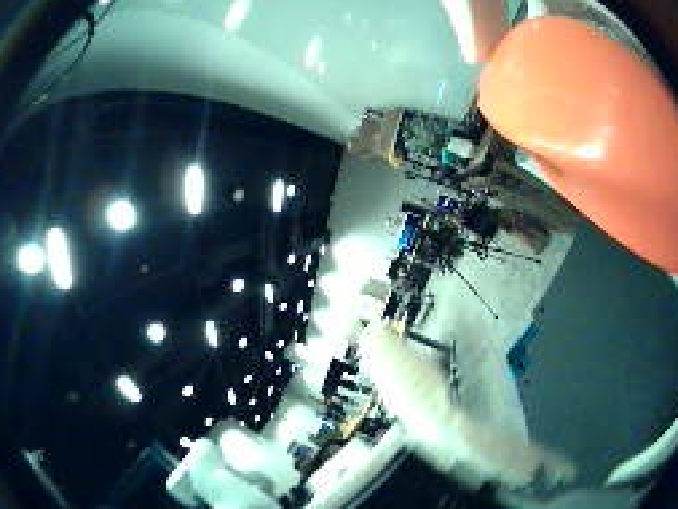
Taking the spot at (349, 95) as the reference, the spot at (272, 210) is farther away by 2.58m.
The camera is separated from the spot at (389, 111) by 1.66m.
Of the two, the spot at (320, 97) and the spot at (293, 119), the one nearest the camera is the spot at (320, 97).
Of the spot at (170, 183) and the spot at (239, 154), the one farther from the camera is the spot at (239, 154).
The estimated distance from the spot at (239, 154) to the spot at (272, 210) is 1.35m.
